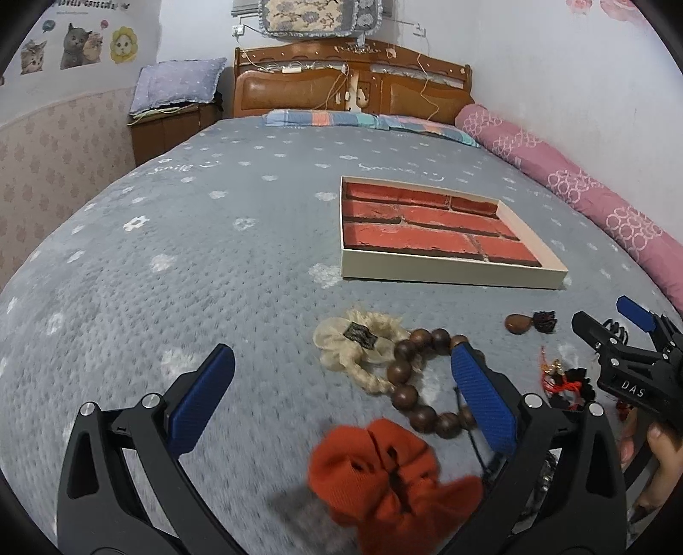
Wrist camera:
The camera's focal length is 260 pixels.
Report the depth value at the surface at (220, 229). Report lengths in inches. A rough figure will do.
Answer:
13in.
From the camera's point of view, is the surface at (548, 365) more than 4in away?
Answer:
Yes.
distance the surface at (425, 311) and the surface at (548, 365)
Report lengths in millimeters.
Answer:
152mm.
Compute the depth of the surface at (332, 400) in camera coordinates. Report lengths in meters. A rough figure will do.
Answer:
0.17m.
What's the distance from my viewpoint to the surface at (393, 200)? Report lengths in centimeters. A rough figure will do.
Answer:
46cm.
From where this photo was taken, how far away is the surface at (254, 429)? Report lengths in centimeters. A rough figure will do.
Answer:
15cm.
